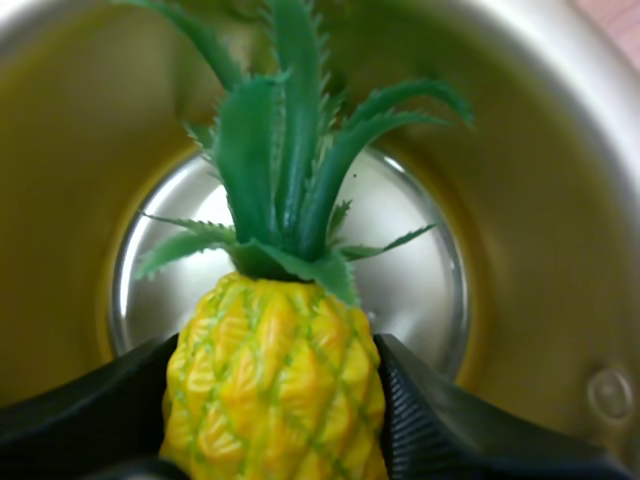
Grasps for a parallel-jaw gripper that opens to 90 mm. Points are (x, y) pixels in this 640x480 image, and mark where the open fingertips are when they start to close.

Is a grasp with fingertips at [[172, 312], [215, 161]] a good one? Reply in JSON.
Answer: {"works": false, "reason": "blocked"}

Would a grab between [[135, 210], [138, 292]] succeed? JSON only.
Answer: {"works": false, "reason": "slips"}

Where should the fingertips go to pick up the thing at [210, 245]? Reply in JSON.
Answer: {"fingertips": [[190, 184], [198, 299]]}

